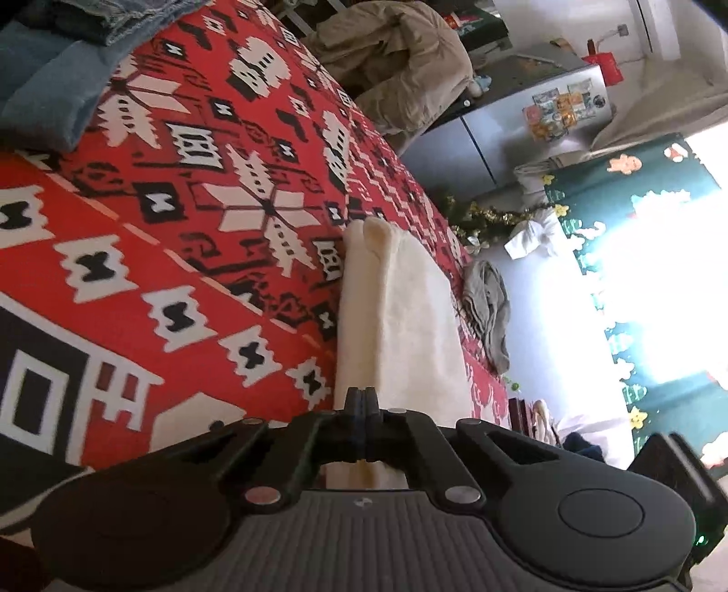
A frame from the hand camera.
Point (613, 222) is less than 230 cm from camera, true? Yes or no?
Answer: Yes
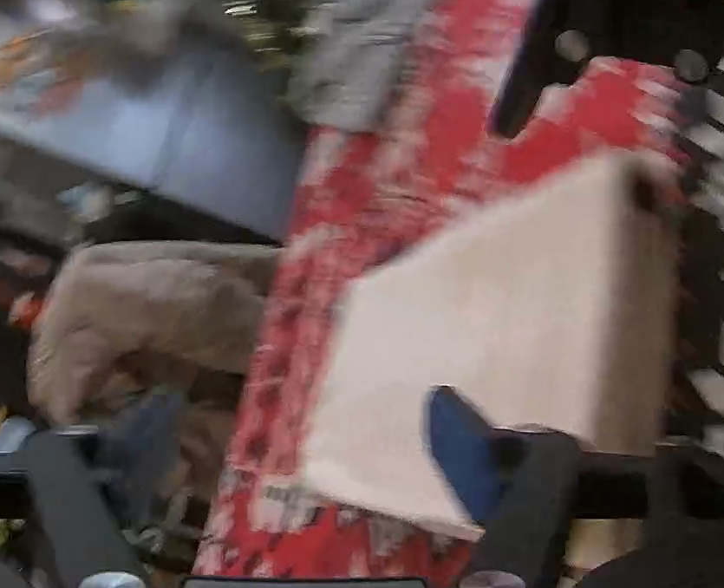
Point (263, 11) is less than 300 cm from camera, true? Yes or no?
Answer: Yes
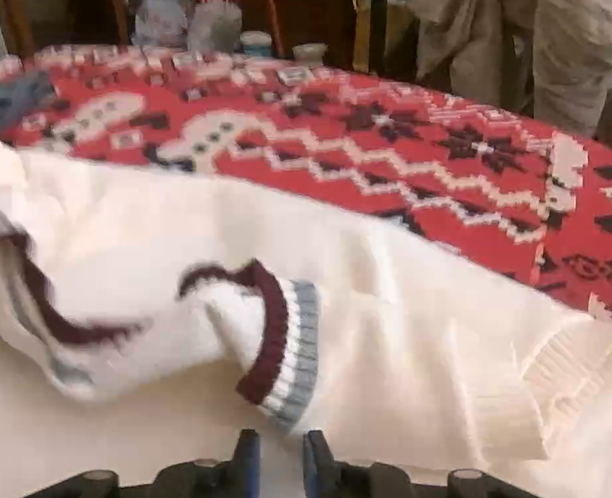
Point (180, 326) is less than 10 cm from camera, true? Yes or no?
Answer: No
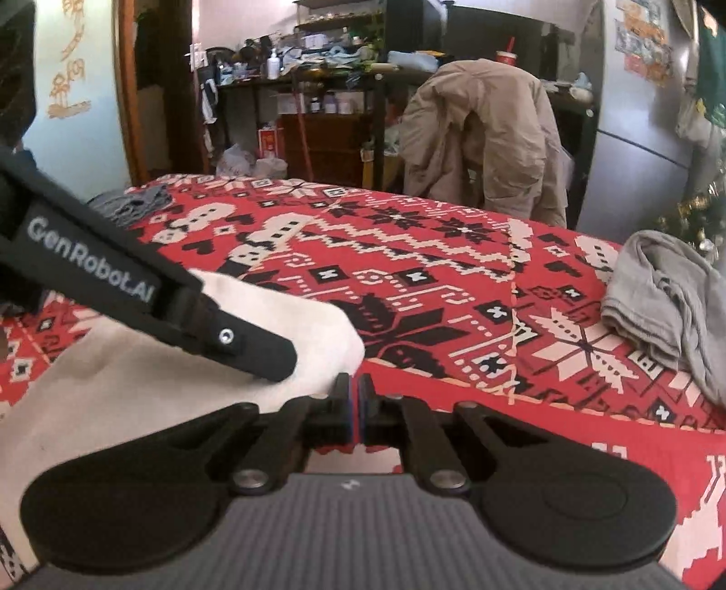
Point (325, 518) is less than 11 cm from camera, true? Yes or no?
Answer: Yes
